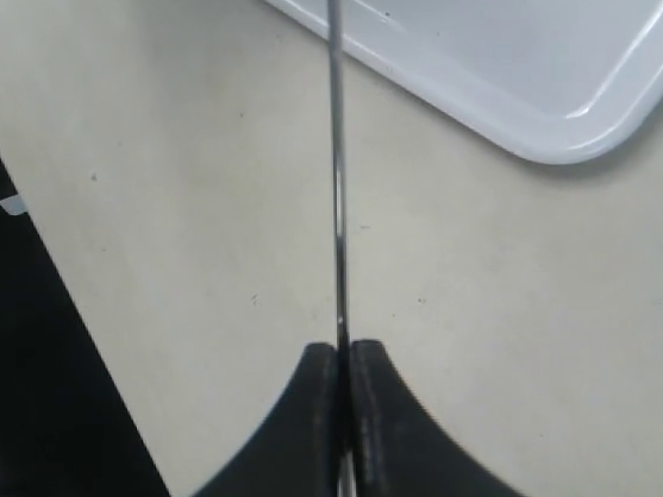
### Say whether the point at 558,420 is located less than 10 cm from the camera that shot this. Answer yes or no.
no

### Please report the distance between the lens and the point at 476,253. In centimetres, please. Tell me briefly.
The depth of the point at 476,253 is 24.2 cm.

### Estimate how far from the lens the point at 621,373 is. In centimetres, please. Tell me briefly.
The depth at the point at 621,373 is 22.7 cm.

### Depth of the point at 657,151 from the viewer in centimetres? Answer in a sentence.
The distance from the camera to the point at 657,151 is 21.3 cm.

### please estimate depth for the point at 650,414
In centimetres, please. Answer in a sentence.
The point at 650,414 has a depth from the camera of 22.5 cm.

